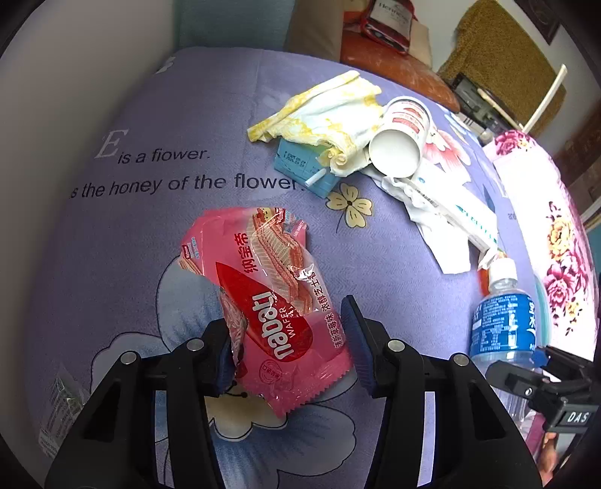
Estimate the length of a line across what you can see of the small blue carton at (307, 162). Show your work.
True span ≈ 5.1 cm
Edges: (278, 144), (339, 182)
Apparent span = √((339 - 278)² + (182 - 144)²) = 72 px
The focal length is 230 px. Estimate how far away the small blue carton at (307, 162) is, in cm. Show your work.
Distance from the camera = focal length × true span / apparent span = 230 × 5.1 / 72 = 16.3 cm
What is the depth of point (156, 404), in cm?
9.3
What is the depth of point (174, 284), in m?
0.125
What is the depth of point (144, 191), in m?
0.145
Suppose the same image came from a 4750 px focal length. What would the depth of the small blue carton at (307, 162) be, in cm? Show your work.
Distance from the camera = focal length × true span / apparent span = 4750 × 5.1 / 72 = 336.5 cm
